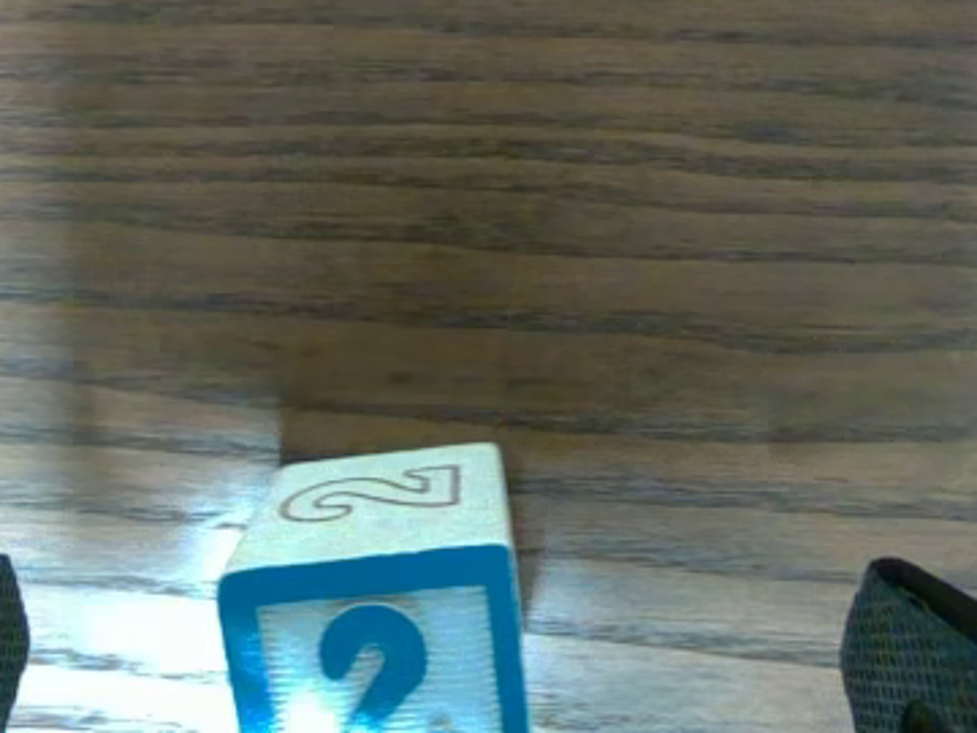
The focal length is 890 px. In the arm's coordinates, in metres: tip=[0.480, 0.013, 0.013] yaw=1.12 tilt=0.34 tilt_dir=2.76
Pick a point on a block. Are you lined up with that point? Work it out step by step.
Block: pixel (370, 585)
Where the gripper would land: (417, 604)
Gap right in the picture: about -0.004 m
Gap up in the picture: about 0.007 m
Picture right, in the arm's axes = (cos(yaw), sin(yaw)) = (cos(1.12), sin(1.12)) = (0.436, 0.900)
Picture up, in the arm's axes = (-sin(yaw), cos(yaw)) = (-0.900, 0.436)
Move = gap right * picture right + gap up * picture up = -0.004 * (0.436, 0.900) + 0.007 * (-0.900, 0.436) = (-0.008, -0.001) m
New position = tip + move = (0.480, 0.013) + (-0.008, -0.001) = (0.472, 0.012) m
Distance to move = sqrt((-0.008)^2 + (-0.001)^2) = 0.008 m
Lined up (within 0.02 m)? 0.008 < 0.02, so yes
